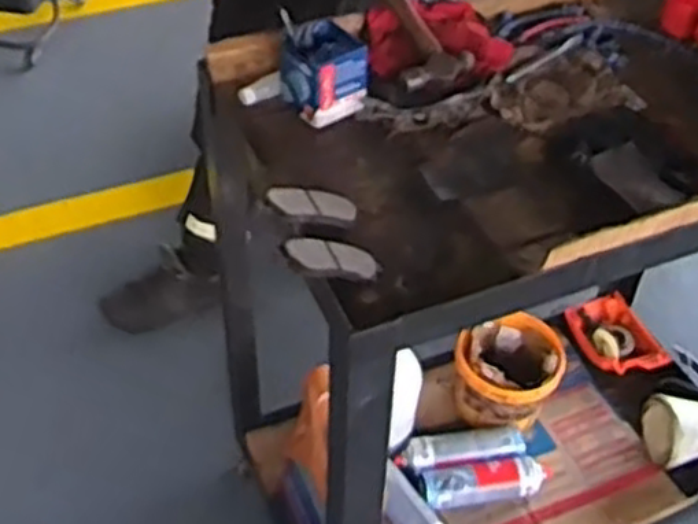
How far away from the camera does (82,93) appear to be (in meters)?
2.400

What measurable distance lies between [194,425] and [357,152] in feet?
2.585

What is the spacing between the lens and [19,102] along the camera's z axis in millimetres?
2402

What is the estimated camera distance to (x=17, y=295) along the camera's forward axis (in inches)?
74.26

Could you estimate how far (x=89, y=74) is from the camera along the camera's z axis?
7.829ft

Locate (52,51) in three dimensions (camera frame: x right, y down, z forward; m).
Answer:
(-0.730, -0.519, 2.369)

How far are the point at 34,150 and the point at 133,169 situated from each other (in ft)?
0.824

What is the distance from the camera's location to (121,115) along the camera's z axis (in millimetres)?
2412

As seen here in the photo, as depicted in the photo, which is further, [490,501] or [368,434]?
[490,501]

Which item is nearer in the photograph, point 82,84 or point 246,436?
point 246,436

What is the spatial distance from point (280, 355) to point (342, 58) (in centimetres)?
63.5

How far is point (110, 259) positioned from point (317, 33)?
3.315 feet

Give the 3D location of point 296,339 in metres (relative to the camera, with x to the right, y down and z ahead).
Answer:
(-0.083, 0.124, 1.528)

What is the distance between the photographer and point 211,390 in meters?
1.701

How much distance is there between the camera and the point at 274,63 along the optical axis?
43.41 inches

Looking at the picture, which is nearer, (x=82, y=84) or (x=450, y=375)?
(x=450, y=375)

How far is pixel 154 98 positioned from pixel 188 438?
3.410 ft

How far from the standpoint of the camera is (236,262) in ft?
4.378

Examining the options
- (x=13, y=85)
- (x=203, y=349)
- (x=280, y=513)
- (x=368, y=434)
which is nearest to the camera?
(x=368, y=434)

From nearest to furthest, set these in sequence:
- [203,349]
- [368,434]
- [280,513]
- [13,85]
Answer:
[368,434] < [280,513] < [203,349] < [13,85]

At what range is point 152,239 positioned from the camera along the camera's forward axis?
194.4 centimetres

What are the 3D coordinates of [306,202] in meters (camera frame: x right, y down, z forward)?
(-0.042, -0.059, 0.943)

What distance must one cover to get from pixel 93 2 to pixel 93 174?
430 millimetres
